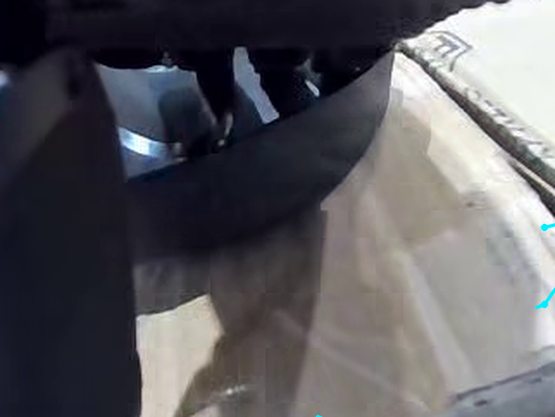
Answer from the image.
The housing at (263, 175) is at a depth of 117mm.
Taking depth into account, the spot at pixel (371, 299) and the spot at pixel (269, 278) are 23mm apart.
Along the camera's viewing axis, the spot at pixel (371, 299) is 109mm out.
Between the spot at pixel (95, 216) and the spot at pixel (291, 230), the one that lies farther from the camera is the spot at pixel (291, 230).
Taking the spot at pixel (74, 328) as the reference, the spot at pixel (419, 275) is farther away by 49mm.
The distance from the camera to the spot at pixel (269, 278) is 119mm.
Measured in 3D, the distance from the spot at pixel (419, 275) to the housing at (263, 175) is 39mm.
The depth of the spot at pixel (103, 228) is 63mm.
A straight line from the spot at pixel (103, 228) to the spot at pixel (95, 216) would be 2mm long.
